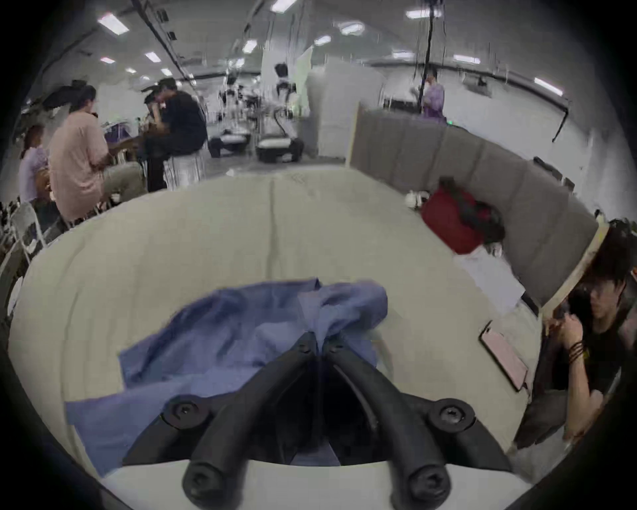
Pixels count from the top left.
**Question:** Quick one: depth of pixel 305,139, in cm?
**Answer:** I'd estimate 297.1 centimetres.

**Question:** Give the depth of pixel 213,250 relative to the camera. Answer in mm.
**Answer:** Looks like 345 millimetres.

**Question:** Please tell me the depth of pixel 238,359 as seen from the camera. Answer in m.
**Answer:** 0.178 metres from the camera.

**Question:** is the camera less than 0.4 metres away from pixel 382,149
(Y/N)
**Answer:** N

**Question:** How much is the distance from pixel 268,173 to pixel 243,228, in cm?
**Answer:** I'd say 42.3 centimetres.

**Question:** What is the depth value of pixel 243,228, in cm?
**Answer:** That's 41.3 centimetres.

